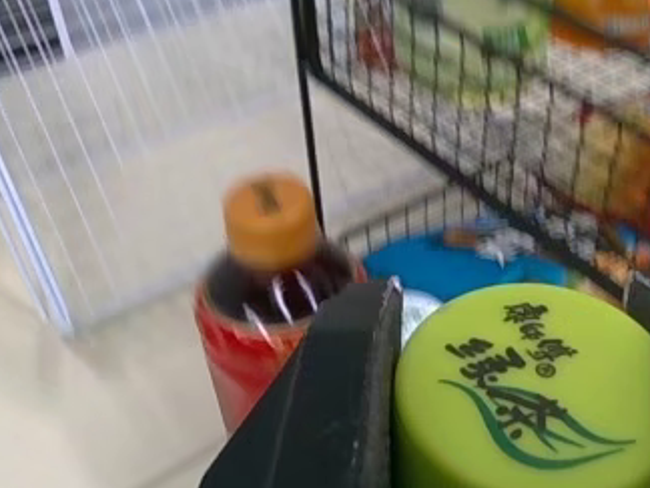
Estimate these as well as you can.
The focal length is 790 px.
(1) I need to know which is nearer the camera, the cap near <538, 410> or pixel <83, 482>.
Solution: The cap near <538, 410>.
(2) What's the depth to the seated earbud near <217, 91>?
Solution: I'd need a view that shows the seated earbud, and this one doesn't.
